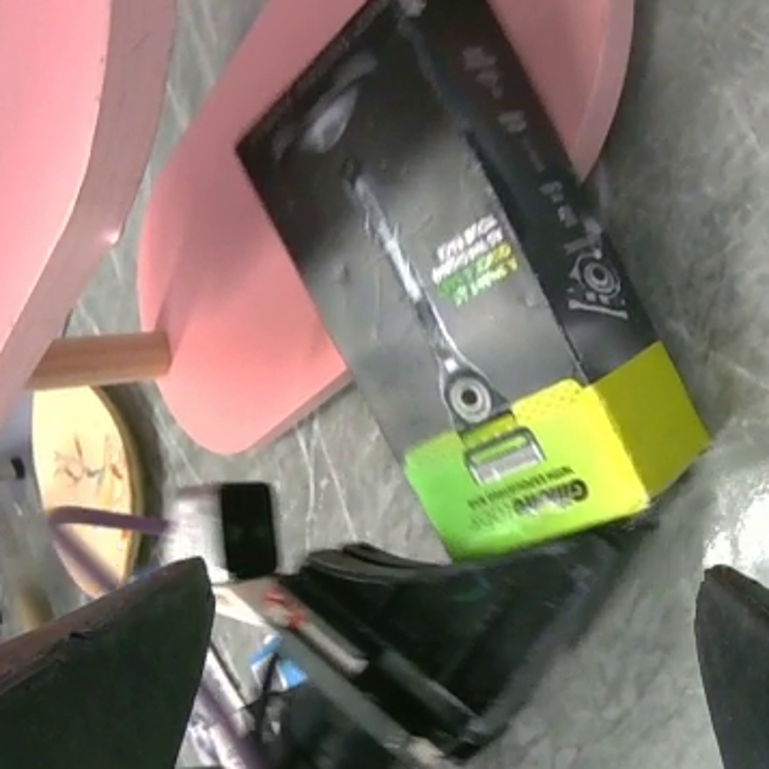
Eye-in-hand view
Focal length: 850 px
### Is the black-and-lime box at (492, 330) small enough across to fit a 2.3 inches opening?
No.

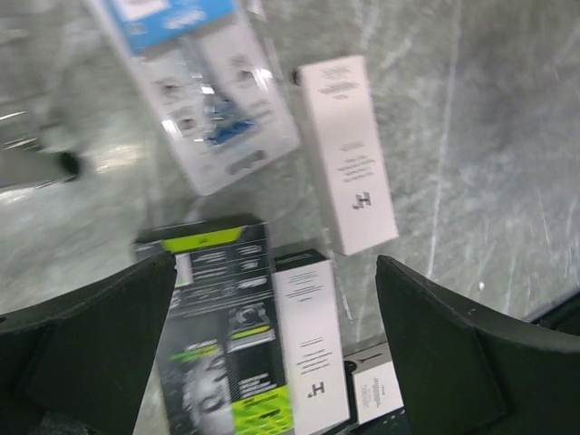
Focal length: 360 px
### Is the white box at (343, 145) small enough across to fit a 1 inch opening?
No.

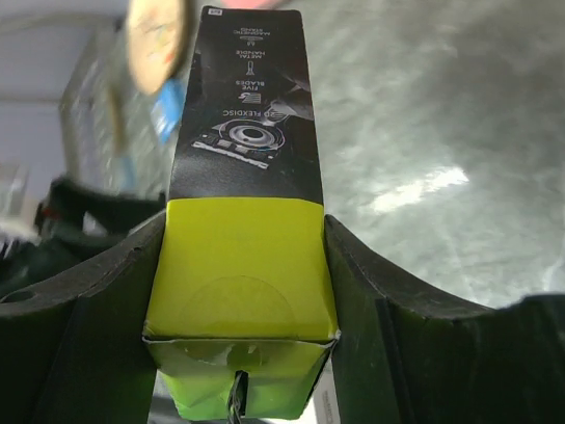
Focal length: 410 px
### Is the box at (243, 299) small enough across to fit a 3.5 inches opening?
Yes.

